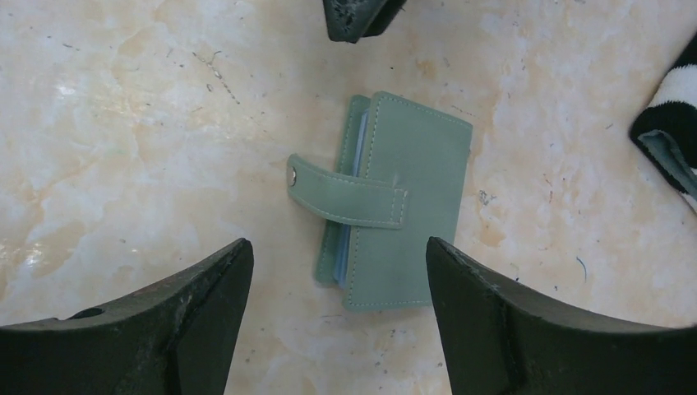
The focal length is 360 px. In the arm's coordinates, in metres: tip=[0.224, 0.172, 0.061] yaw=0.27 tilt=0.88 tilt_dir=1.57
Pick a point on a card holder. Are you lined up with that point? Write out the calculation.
Card holder: at (385, 199)
Where the gripper would land if lowered vertically: (312, 234)
Error right in the picture ≈ 0.027 m
Error up in the picture ≈ 0.020 m
Picture right, in the arm's axes = (cos(yaw), sin(yaw)) = (cos(0.27), sin(0.27)) = (0.964, 0.267)
Picture up, in the arm's axes = (-sin(yaw), cos(yaw)) = (-0.267, 0.964)
Move = error right × picture right + error up × picture up = 0.027 × (0.964, 0.267) + 0.020 × (-0.267, 0.964) = (0.021, 0.026) m
New position = tip + move = (0.224, 0.172) + (0.021, 0.026) = (0.245, 0.198) m
Length of the move = √(0.021² + 0.026²) = 0.033 m
Lined up (within 0.02 m)? 0.033 ≥ 0.02, so no
